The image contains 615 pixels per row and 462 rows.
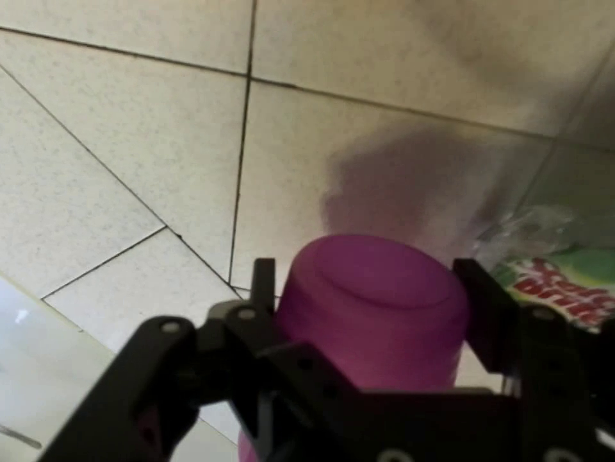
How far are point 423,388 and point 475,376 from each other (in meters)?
0.141

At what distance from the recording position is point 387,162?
7.10 inches

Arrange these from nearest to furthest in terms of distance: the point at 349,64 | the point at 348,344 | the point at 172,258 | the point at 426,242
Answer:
the point at 348,344
the point at 349,64
the point at 426,242
the point at 172,258

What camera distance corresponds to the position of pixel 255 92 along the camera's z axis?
16.7 cm

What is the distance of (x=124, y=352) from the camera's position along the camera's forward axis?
0.336 ft

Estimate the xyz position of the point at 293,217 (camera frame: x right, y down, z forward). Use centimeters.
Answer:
(-0.6, -0.6, 20.3)

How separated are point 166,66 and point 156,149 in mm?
36

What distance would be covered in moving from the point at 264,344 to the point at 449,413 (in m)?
0.042

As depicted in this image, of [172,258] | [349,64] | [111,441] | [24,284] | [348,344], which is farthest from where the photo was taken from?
[24,284]

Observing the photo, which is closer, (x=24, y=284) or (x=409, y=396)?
(x=409, y=396)

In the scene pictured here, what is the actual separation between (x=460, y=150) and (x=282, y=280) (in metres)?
0.100

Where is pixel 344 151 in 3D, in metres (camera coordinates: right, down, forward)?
(0.014, -0.030, 0.179)

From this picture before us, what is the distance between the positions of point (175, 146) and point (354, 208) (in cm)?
7.7

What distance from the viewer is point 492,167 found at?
177 millimetres

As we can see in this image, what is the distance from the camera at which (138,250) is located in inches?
8.90

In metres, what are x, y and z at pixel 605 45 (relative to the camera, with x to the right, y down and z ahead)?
(0.088, -0.055, 0.147)

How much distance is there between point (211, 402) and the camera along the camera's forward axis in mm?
117

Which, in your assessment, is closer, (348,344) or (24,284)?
(348,344)

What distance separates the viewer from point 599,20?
14.3cm

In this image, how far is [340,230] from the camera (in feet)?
0.671

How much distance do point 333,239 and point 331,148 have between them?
0.036 meters

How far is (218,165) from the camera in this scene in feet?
0.621

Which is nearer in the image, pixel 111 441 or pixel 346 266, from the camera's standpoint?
pixel 111 441
